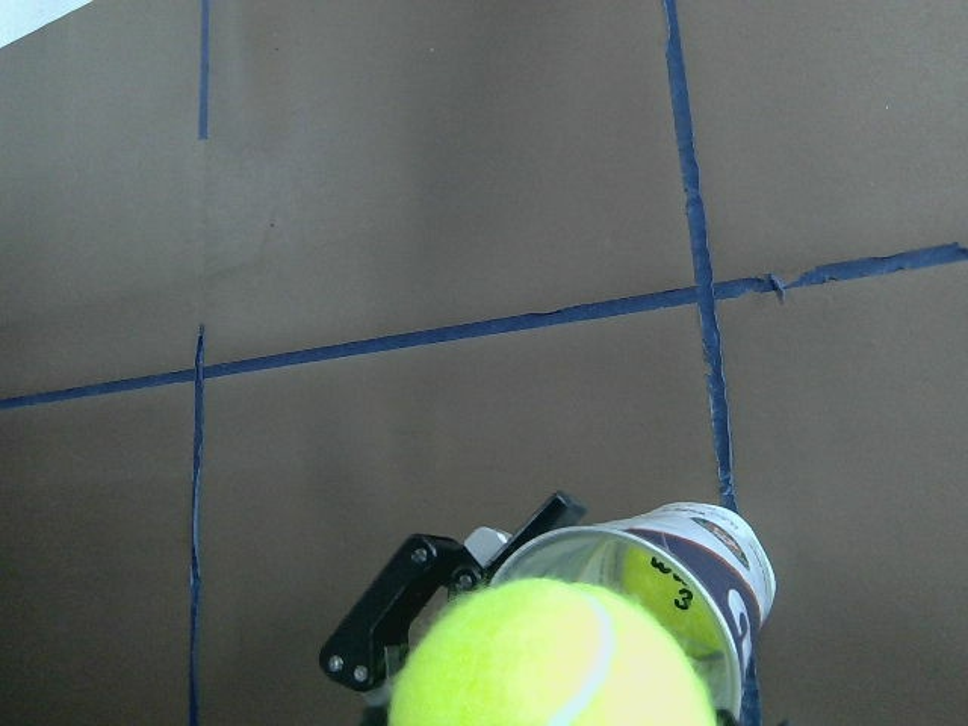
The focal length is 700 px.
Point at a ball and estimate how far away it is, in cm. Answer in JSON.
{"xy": [542, 651], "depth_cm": 12.6}
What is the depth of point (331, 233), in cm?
52.9
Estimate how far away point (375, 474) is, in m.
0.483
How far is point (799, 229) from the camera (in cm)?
38.7
